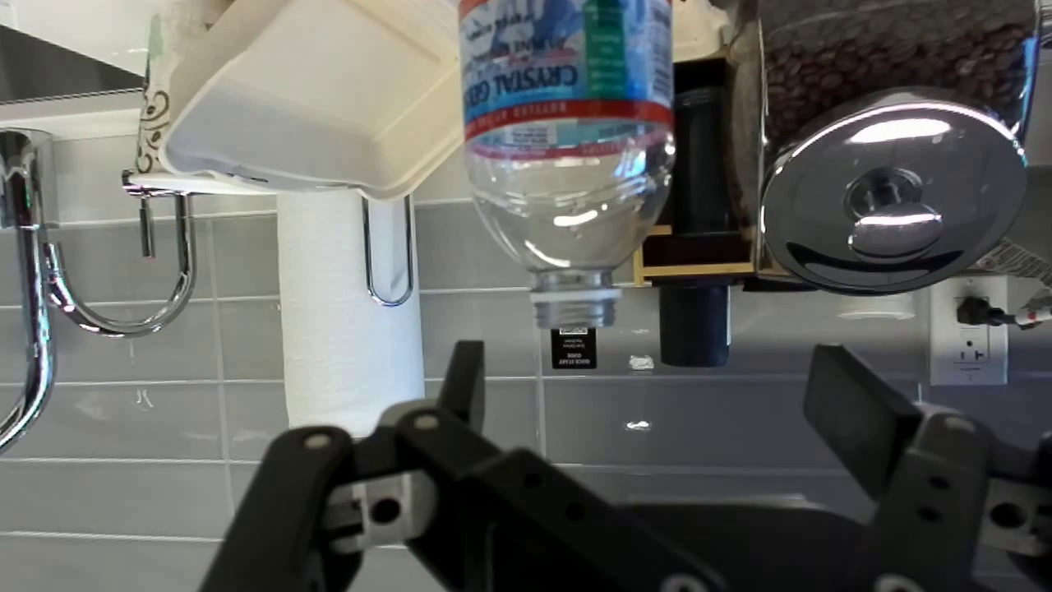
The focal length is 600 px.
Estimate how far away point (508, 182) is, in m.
0.169
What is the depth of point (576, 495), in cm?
8.8
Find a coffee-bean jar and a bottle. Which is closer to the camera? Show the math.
Coffee-bean jar: at (897, 196), depth ≈ 31.9 cm
Bottle: at (566, 173), depth ≈ 16.3 cm
Depths: 16.3 < 31.9
Closer to the camera: bottle
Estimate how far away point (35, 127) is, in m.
0.686
